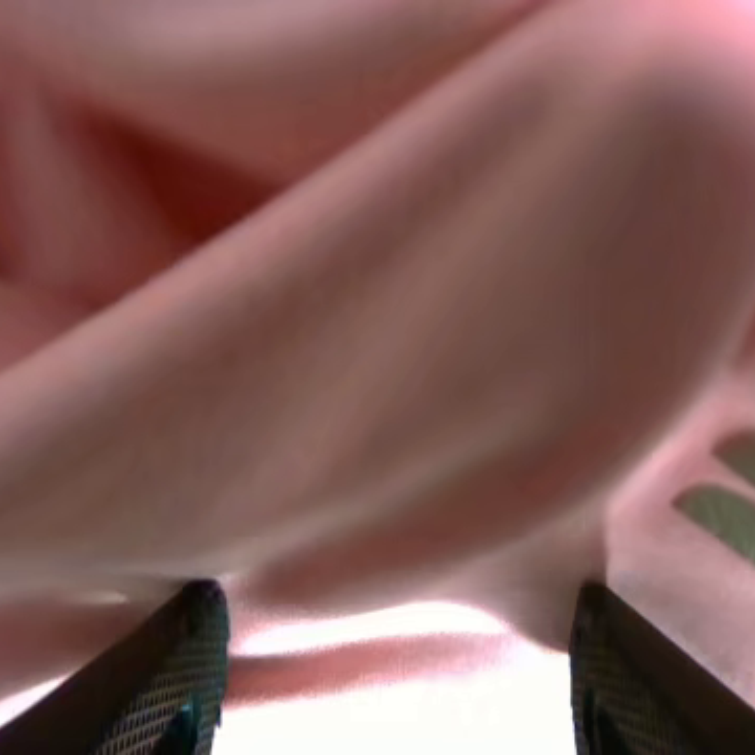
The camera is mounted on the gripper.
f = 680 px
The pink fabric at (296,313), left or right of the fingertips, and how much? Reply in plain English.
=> Best guess: 1.0 cm left.
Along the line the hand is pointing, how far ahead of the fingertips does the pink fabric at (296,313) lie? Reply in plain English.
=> Approx. 0.6 cm.
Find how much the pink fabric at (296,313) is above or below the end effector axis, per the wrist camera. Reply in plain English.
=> About 4.3 cm up.
